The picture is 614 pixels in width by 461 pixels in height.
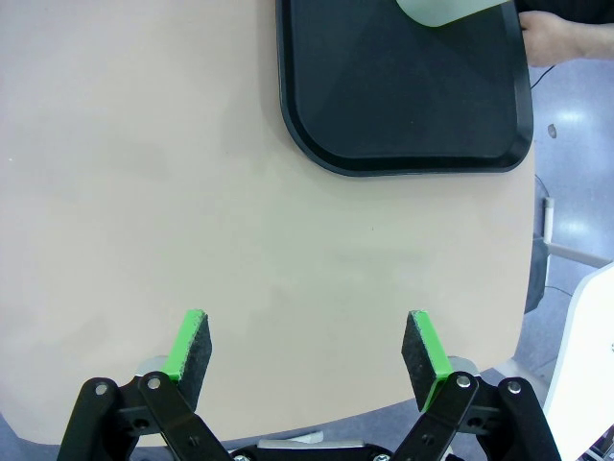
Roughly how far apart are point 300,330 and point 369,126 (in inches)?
7.09

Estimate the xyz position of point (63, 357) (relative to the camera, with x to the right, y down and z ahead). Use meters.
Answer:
(-0.213, 0.104, 0.237)

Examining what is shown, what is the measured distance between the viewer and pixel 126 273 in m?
0.243

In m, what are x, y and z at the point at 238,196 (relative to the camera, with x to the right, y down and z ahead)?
(-0.052, -0.031, 0.257)

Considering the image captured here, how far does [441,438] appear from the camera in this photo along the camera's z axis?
6.9 cm

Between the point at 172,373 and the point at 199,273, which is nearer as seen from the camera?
the point at 172,373

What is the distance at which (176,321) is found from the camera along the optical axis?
0.260 metres

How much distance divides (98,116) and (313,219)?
18.8 centimetres

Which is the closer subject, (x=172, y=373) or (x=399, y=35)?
(x=172, y=373)

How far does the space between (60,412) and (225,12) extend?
0.384 m

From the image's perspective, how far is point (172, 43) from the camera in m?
0.220

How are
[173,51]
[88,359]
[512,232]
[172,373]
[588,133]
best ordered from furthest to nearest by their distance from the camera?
[588,133]
[512,232]
[88,359]
[173,51]
[172,373]

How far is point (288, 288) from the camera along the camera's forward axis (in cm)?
28.1

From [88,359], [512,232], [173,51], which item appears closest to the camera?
[173,51]

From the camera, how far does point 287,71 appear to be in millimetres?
239

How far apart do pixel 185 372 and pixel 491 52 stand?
37.7 centimetres

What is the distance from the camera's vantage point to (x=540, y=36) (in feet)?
0.992

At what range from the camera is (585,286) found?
40.9cm

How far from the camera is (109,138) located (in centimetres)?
22.2

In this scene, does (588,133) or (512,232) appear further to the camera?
(588,133)

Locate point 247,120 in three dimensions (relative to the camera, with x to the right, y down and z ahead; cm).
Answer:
(-4.6, -8.8, 24.7)

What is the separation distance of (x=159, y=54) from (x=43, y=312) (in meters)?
0.229

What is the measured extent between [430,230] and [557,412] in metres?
0.497
